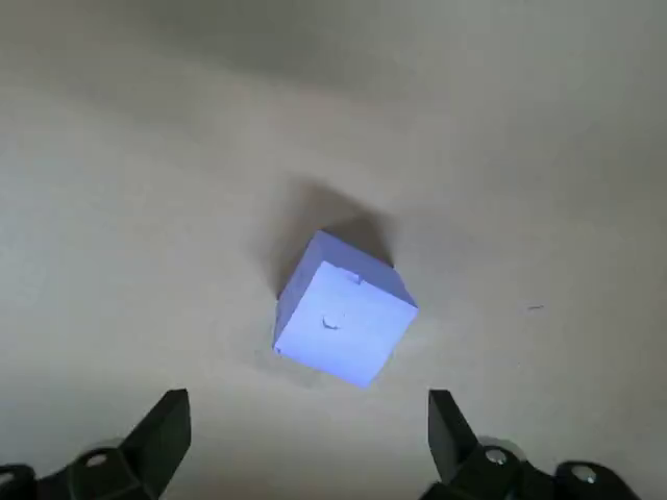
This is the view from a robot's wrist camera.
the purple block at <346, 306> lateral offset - Right by 1.4 centimeters.
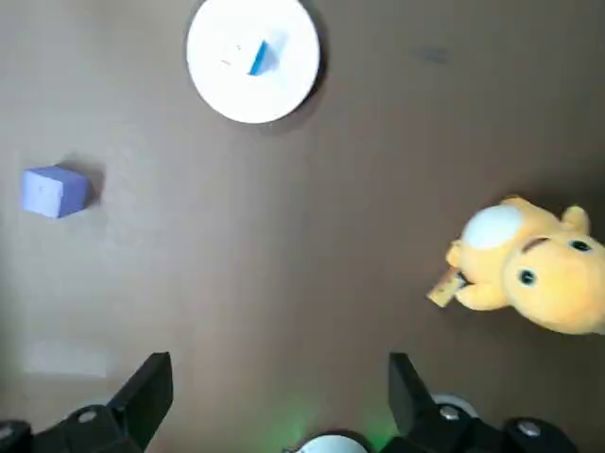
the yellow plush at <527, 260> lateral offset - Right by 25.4 centimeters.
